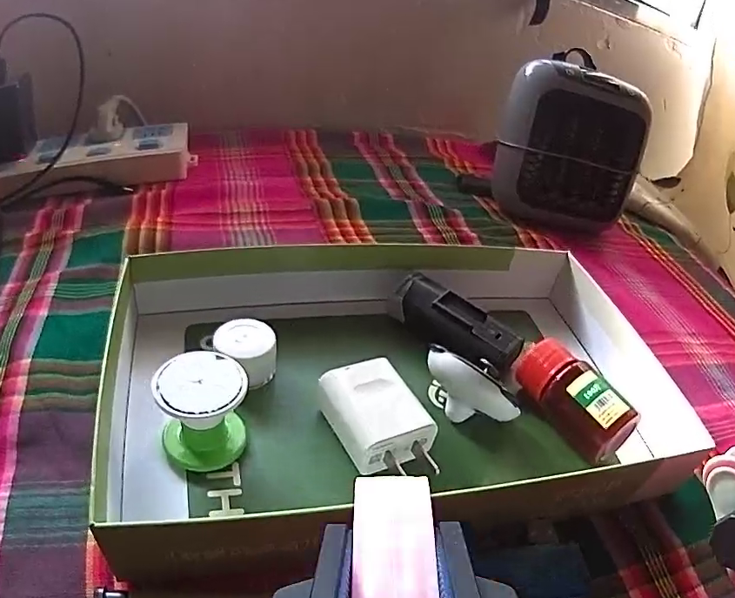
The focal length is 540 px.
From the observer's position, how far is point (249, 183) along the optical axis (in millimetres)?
400

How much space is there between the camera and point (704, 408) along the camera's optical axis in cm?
26.8

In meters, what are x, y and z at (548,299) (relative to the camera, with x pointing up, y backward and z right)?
(0.002, -0.319, 0.111)

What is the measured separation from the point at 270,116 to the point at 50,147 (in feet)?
0.699

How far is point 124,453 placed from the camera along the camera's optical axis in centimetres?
18.7

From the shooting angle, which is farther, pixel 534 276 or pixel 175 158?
pixel 175 158

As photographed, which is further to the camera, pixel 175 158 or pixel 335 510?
pixel 175 158

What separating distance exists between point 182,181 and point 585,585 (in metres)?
0.381

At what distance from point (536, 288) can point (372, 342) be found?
115 mm

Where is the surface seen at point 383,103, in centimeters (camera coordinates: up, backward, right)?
(20.3, -52.8, 1.4)

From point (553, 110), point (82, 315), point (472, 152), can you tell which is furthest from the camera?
point (472, 152)

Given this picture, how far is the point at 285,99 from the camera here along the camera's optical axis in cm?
50.3

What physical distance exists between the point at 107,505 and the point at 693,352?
0.345m

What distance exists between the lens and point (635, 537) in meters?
0.189

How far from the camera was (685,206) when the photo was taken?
0.589m

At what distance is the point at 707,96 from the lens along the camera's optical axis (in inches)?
19.88

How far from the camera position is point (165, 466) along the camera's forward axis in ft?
0.608
